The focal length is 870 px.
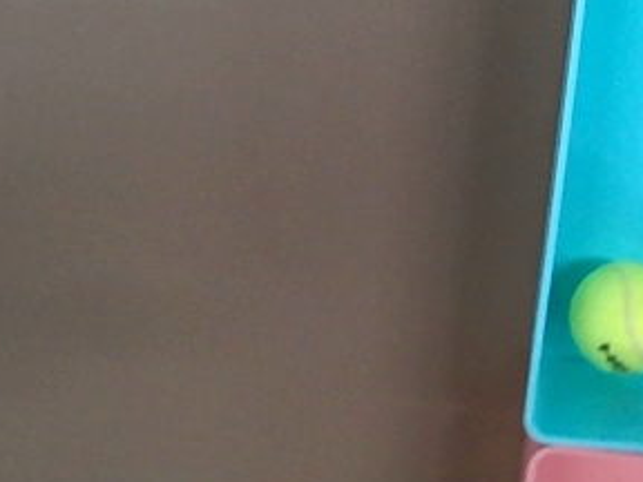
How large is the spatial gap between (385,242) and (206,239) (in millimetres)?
113

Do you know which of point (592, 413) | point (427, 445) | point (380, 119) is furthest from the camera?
point (427, 445)

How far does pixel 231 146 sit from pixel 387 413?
200 mm

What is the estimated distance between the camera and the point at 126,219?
0.563m

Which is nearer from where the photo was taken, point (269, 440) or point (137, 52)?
point (137, 52)

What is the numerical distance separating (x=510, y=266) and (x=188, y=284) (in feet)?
0.671

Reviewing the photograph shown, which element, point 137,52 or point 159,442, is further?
point 159,442

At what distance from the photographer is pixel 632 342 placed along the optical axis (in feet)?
1.525

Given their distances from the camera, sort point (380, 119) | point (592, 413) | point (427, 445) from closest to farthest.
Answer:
point (592, 413) → point (380, 119) → point (427, 445)

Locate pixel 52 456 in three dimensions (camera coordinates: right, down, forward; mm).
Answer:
(-181, 147, 615)

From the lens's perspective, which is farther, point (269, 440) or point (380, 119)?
point (269, 440)

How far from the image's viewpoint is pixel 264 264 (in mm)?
556

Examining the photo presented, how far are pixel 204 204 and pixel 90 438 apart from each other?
185 millimetres

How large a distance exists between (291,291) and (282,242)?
0.032m

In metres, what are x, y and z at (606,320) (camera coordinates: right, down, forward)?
(0.160, 0.045, 0.470)

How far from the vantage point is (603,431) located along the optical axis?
1.506 ft

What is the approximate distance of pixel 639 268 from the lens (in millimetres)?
480

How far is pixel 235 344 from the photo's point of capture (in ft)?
1.879

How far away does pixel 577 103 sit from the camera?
50.1cm

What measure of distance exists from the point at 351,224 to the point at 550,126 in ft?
0.445

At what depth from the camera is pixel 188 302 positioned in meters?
0.571

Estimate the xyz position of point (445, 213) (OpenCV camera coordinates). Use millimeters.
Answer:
(77, -17, 529)

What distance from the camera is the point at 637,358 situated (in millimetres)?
470
